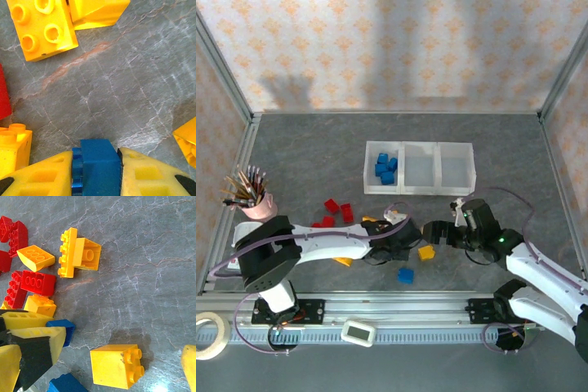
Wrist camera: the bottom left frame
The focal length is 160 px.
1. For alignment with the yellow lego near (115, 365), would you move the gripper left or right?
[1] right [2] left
1
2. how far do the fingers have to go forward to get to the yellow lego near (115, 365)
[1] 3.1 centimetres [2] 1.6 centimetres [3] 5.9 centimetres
1
